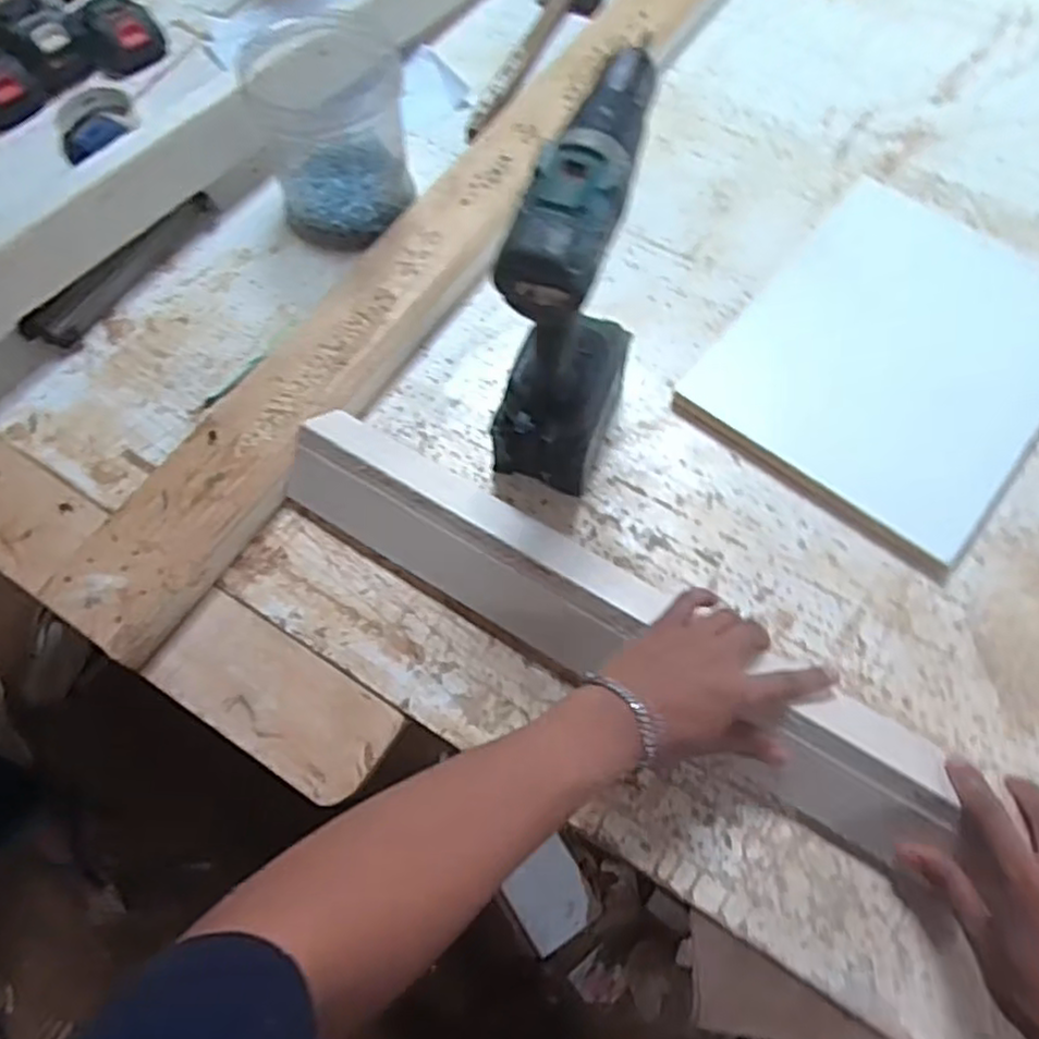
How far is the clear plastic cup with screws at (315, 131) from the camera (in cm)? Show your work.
Edges: (290, 18), (368, 245)
Actual size ≈ 23.6 cm
Size in pixels = √((368 - 290)² + (245 - 18)²) = 240 px
Focal length ≈ 770 px
Distance = focal length × actual size / size in pixels = 770 × 23.6 / 240 = 75.7 cm
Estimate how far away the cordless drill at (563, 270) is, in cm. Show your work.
Edges: (620, 48), (574, 496)
Actual size ≈ 33.4 cm
Size in pixels = √((620 - 574)² + (496 - 48)²) = 450 px
Distance = focal length × actual size / size in pixels = 770 × 33.4 / 450 = 57.2 cm
